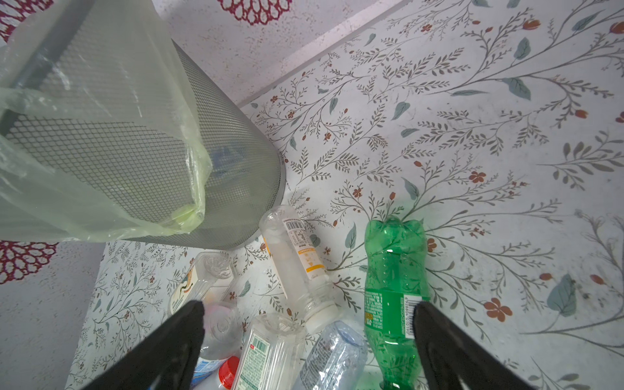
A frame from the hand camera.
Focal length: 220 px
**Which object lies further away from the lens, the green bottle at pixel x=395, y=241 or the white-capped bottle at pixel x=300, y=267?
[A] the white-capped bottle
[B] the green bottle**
[A] the white-capped bottle

